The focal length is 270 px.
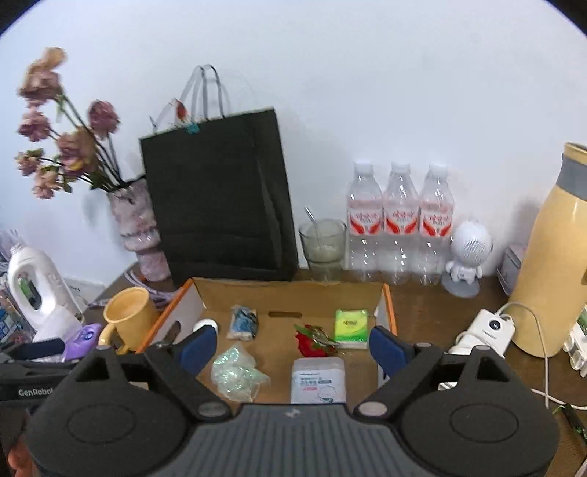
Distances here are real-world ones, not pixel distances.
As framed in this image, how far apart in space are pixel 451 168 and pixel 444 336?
27.9 cm

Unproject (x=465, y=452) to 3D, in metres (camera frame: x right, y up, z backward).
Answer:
(0.034, -0.037, -0.036)

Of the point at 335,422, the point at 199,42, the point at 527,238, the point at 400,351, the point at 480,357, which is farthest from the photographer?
the point at 527,238

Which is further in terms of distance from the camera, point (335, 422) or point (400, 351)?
point (400, 351)

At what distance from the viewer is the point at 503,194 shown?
38.0 cm

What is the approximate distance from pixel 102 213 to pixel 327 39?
762 mm

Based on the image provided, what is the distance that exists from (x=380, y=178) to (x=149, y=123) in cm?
49.8

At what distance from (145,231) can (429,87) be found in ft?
1.968

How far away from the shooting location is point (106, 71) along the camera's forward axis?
0.418 metres

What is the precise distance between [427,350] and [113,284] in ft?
2.413

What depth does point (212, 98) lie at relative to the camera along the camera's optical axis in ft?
1.404

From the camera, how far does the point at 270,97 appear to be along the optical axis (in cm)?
40.7

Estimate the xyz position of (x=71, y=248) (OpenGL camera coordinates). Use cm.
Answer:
(-92.4, 6.6, -84.7)

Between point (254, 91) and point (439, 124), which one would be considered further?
point (254, 91)

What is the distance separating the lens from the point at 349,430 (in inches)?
1.92

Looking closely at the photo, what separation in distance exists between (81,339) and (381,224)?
539mm

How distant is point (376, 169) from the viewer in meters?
0.433

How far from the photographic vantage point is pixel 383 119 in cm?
38.3

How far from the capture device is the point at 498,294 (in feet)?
1.376

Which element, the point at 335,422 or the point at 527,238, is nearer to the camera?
the point at 335,422

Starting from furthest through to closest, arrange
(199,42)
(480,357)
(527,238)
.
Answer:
1. (527,238)
2. (199,42)
3. (480,357)

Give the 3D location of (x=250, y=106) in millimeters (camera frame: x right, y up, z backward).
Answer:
(-79, 282, -424)

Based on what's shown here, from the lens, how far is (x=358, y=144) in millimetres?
419
